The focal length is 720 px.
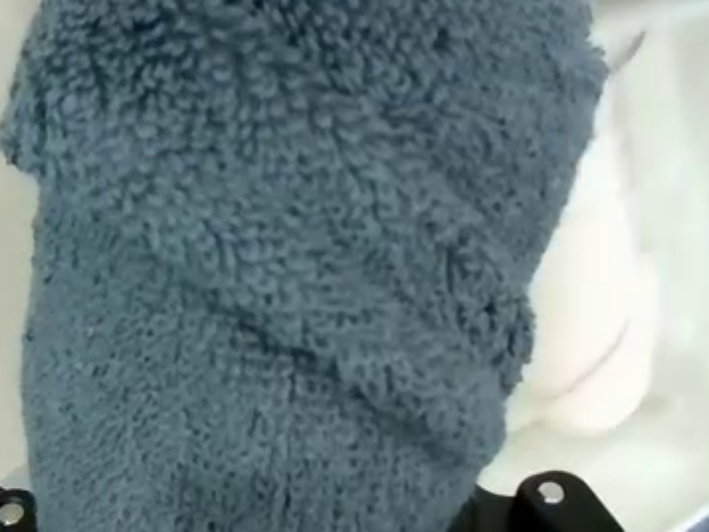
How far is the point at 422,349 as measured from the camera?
78 mm

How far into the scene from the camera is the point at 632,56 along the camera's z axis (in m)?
0.37

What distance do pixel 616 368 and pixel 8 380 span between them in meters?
0.32

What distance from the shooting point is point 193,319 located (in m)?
0.08

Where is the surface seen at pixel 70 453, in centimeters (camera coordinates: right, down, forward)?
(-3.5, 2.4, 8.3)

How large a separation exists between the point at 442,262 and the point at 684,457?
1.343 ft

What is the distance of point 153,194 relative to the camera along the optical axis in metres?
0.07

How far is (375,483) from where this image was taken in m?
0.08

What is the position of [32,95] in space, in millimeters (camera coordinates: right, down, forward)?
(-36, -19, 74)

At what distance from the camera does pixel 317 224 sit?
7.3 cm

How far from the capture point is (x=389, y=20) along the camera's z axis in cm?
7.1

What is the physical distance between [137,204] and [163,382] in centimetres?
2.0

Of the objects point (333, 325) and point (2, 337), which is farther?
point (2, 337)

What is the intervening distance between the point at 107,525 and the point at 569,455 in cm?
39.8

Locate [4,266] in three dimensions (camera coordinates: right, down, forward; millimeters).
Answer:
(-164, 1, 311)

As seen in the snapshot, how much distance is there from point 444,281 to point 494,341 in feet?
0.04

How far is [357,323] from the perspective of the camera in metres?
0.07

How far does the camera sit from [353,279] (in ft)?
0.24

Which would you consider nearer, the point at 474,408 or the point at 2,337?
the point at 474,408

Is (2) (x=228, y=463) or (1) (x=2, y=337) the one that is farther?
(1) (x=2, y=337)
